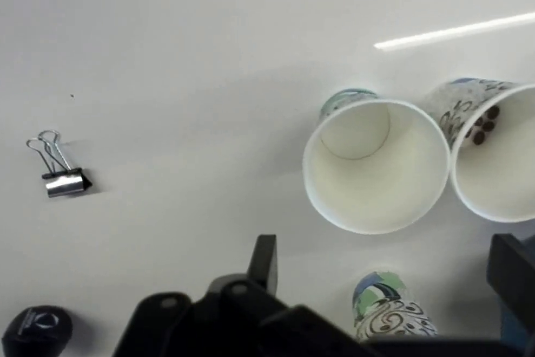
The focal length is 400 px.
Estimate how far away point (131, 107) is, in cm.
32.6
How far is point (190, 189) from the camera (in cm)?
36.0
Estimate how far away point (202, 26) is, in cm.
30.1
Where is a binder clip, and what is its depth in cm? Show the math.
Location: (66, 179)
Edges: (38, 134), (72, 193)
Span in pixels = √((72 − 38)² + (193 − 134)²) = 68 px
Real span ≈ 5.5 cm
Depth = focal length × real span / span in pixels = 400 × 5.5 / 68 = 32.4 cm
